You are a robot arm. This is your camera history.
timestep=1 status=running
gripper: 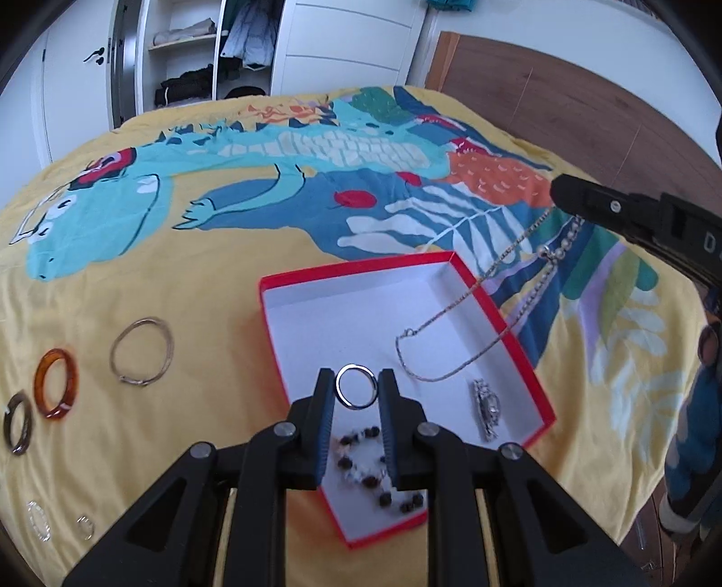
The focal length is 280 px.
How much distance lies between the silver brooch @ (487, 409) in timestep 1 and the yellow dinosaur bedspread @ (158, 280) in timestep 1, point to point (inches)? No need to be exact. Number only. 14
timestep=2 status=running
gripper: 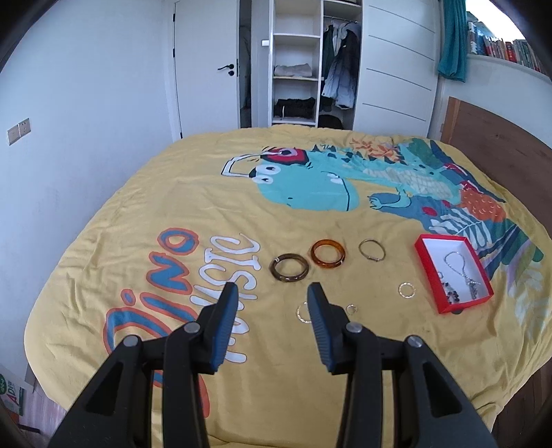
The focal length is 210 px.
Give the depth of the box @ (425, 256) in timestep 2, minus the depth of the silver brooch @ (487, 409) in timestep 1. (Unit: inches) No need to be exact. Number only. 8
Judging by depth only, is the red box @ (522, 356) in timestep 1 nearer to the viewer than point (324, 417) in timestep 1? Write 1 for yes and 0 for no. 0
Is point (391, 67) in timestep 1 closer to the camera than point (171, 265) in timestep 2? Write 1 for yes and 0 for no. 0
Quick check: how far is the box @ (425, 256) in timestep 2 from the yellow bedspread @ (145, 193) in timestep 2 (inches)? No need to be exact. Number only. 34
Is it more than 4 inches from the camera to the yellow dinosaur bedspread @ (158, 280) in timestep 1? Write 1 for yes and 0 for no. 1
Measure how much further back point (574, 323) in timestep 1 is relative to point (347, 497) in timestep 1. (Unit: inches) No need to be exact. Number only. 5
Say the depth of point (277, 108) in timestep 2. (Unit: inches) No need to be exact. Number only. 61
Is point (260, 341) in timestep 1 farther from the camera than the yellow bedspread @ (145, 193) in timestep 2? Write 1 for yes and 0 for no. 0
